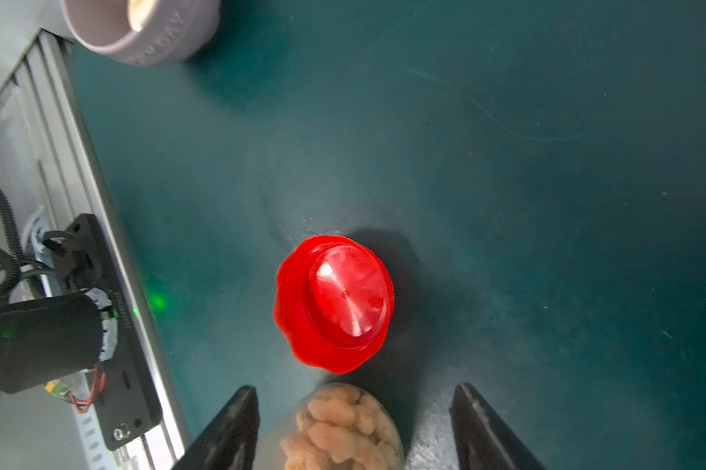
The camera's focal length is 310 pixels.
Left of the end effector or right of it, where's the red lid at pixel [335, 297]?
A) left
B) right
A
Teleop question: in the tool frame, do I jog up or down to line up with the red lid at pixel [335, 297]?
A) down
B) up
A
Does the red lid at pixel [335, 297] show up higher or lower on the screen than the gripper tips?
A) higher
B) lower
A
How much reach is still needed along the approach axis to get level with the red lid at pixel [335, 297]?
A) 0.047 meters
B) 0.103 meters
B
